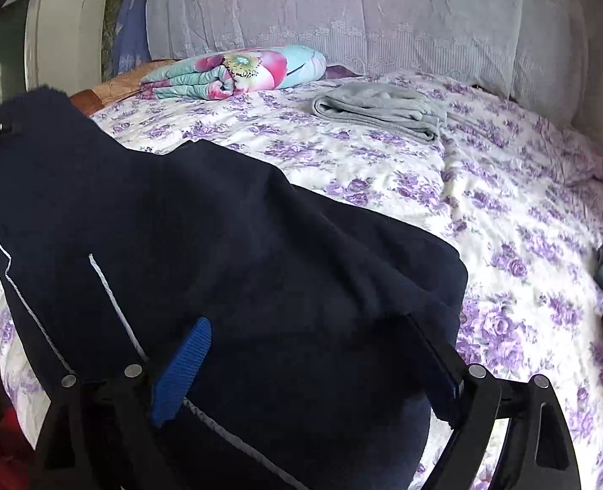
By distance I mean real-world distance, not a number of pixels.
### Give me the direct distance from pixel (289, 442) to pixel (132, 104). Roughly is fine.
78 centimetres.

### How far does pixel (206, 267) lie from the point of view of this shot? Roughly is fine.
13 centimetres.

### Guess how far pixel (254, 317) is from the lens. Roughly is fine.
11 centimetres.

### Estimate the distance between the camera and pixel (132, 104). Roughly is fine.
52 centimetres.

